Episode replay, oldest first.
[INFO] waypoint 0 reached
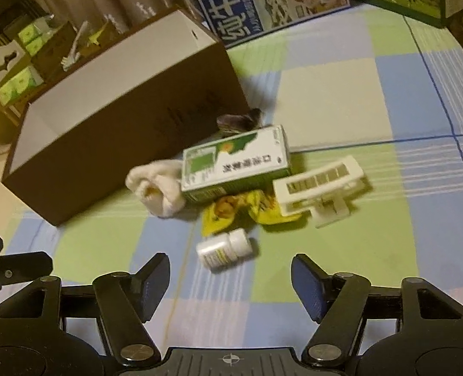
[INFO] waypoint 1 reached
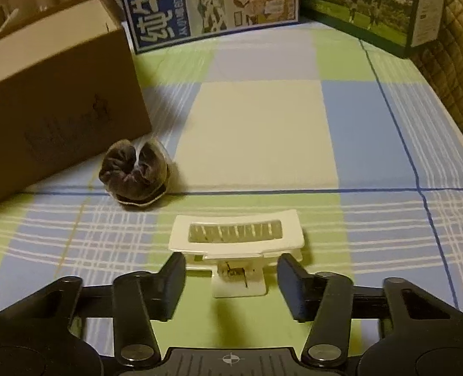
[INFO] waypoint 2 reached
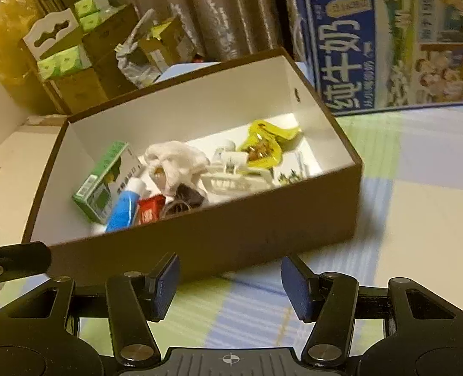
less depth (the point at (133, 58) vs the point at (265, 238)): the point at (265, 238)
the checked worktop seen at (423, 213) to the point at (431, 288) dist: 9.6 cm
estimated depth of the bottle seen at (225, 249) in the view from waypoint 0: 29.0 cm
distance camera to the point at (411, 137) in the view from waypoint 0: 31.6 cm
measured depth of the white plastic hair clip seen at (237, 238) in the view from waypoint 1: 20.9 cm
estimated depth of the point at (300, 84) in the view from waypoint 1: 36.2 cm
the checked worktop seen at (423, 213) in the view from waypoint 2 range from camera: 32.8 cm
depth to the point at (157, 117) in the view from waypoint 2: 46.8 cm
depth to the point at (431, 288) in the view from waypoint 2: 27.0 cm
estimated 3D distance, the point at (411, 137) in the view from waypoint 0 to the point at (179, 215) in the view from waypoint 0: 28.2 cm
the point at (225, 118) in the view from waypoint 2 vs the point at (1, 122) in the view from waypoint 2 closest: the point at (225, 118) in the view from waypoint 2
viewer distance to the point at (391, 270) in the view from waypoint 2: 29.8 cm
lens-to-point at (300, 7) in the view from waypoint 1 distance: 50.6 cm
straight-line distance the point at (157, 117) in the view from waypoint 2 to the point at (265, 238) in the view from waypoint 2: 26.8 cm
